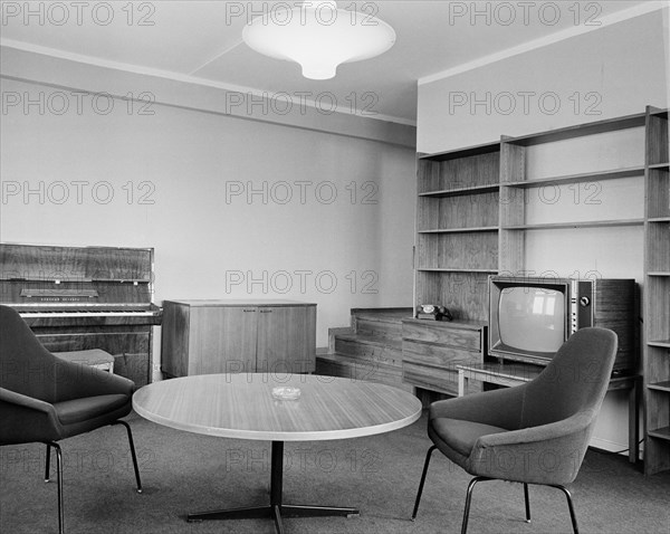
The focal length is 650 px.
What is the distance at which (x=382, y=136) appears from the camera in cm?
697

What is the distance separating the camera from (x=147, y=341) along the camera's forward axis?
16.7 ft

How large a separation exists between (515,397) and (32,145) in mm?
4248

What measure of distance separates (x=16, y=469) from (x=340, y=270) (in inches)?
159

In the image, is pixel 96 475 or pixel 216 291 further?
pixel 216 291

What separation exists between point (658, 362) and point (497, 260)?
4.93 feet

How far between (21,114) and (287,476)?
3665 millimetres

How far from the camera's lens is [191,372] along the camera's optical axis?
17.5 feet

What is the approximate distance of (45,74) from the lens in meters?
5.10

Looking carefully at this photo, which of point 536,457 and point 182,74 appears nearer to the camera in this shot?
point 536,457

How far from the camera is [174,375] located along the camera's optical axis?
5.54 m

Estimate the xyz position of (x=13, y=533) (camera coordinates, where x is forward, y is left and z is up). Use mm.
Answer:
(2611, 1297, -1076)

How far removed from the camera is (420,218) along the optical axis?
17.1 feet

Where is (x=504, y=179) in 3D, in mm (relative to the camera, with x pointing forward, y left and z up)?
(4473, -1171, 607)

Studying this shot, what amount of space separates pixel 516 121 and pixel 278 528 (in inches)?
133

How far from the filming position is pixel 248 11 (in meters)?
4.34

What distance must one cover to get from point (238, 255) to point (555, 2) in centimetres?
355

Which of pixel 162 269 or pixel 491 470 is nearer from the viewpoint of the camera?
pixel 491 470

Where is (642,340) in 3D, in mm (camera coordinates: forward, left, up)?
(3756, -1788, -425)

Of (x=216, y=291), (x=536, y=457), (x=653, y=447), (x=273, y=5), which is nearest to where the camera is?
(x=536, y=457)

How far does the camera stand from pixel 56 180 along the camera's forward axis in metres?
5.30

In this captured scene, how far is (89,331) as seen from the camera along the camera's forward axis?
4848mm

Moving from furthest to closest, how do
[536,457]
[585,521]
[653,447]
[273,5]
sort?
[273,5] > [653,447] > [585,521] > [536,457]
